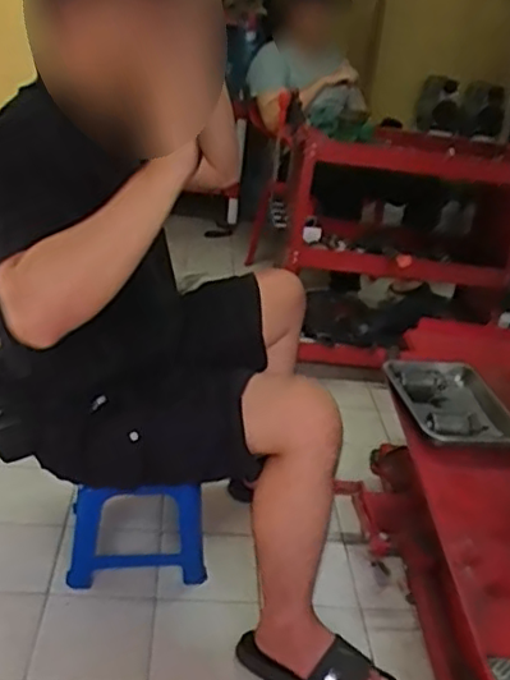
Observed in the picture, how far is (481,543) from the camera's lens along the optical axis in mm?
1100

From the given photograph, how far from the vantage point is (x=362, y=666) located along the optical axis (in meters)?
1.189

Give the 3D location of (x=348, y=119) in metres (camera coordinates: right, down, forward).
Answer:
(0.273, -0.637, 2.177)

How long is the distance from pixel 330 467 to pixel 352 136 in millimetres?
1385

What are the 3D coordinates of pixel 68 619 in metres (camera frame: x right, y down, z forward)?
(-0.334, 0.499, 1.263)

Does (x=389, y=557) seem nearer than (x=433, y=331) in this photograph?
Yes

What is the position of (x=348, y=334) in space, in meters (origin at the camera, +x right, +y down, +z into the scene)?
(0.314, -0.017, 2.441)

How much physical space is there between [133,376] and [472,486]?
2.031ft

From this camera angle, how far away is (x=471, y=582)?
3.324ft

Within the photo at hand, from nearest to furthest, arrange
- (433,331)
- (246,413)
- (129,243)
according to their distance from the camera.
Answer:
1. (129,243)
2. (246,413)
3. (433,331)

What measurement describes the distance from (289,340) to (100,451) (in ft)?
1.895

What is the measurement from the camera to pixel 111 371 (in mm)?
1109

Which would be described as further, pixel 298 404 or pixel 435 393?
pixel 435 393

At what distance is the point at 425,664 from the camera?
127.7cm

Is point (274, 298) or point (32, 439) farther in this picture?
point (274, 298)

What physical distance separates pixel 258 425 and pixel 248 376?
2.94 inches

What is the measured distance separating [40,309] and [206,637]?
0.696 metres

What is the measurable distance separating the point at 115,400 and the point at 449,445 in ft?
2.004

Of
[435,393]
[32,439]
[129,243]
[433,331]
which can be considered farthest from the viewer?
[433,331]

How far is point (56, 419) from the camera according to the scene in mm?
1114

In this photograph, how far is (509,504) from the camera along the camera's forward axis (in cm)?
123.5

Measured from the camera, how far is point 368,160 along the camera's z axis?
213.3 centimetres

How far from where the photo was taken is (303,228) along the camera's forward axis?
2.171m
